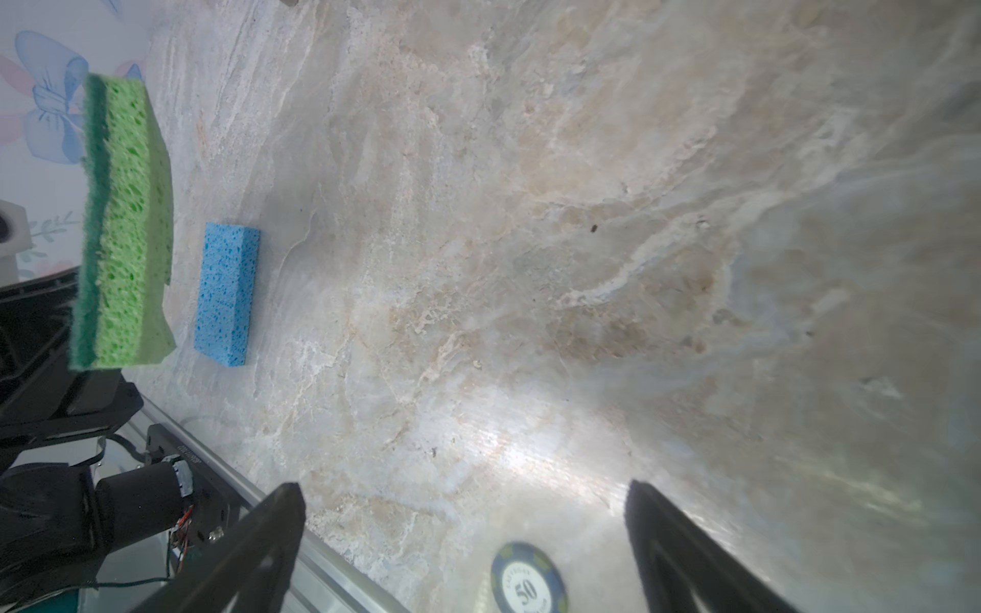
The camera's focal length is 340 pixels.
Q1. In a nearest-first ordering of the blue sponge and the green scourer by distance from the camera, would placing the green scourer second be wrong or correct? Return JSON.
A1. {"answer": "wrong"}

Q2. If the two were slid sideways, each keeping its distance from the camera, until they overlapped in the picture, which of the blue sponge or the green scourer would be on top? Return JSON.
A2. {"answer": "the green scourer"}

